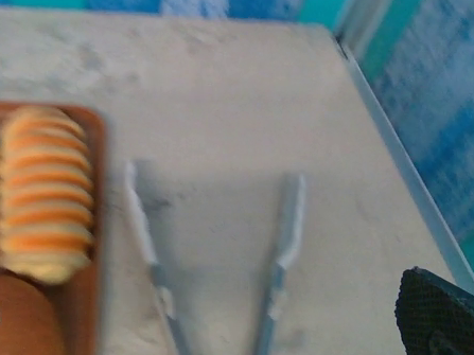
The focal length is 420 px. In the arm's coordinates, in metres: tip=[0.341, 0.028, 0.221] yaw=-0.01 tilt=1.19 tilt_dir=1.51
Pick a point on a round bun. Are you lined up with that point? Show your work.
Round bun: pixel (24, 350)
Going straight down, the gripper lands: below the picture
Error right in the picture: about -0.072 m
Error up in the picture: about 0.026 m
Picture right, in the arm's axes = (cos(yaw), sin(yaw)) = (cos(-0.01), sin(-0.01)) = (1.000, -0.010)
Picture up, in the arm's axes = (-sin(yaw), cos(yaw)) = (0.010, 1.000)
Move = error right * picture right + error up * picture up = -0.072 * (1.000, -0.010) + 0.026 * (0.010, 1.000) = (-0.072, 0.027) m
New position = tip + move = (0.341, 0.028) + (-0.072, 0.027) = (0.269, 0.055) m
Distance to move = sqrt((-0.072)^2 + 0.027^2) = 0.077 m
Lined up (within 0.02 m)? 0.077 >= 0.02, so no
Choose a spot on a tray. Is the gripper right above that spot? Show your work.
Tray: pixel (94, 266)
Going straight down, the gripper lands: below the picture
Error right in the picture: about -0.045 m
Error up in the picture: about 0.093 m
Picture right, in the arm's axes = (cos(yaw), sin(yaw)) = (cos(-0.01), sin(-0.01)) = (1.000, -0.010)
Picture up, in the arm's axes = (-sin(yaw), cos(yaw)) = (0.010, 1.000)
Move = error right * picture right + error up * picture up = -0.045 * (1.000, -0.010) + 0.093 * (0.010, 1.000) = (-0.044, 0.093) m
New position = tip + move = (0.341, 0.028) + (-0.044, 0.093) = (0.297, 0.121) m
Distance to move = sqrt((-0.044)^2 + 0.093^2) = 0.103 m
Lined up (within 0.02 m)? 0.103 >= 0.02, so no
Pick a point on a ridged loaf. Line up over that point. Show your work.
Ridged loaf: pixel (45, 192)
Going straight down, the gripper lands: below the picture
Error right in the picture: about -0.084 m
Error up in the picture: about 0.129 m
Picture right, in the arm's axes = (cos(yaw), sin(yaw)) = (cos(-0.01), sin(-0.01)) = (1.000, -0.010)
Picture up, in the arm's axes = (-sin(yaw), cos(yaw)) = (0.010, 1.000)
Move = error right * picture right + error up * picture up = -0.084 * (1.000, -0.010) + 0.129 * (0.010, 1.000) = (-0.083, 0.130) m
New position = tip + move = (0.341, 0.028) + (-0.083, 0.130) = (0.258, 0.158) m
Distance to move = sqrt((-0.083)^2 + 0.130^2) = 0.154 m
Already lined up (within 0.02 m)? 0.154 >= 0.02, so no
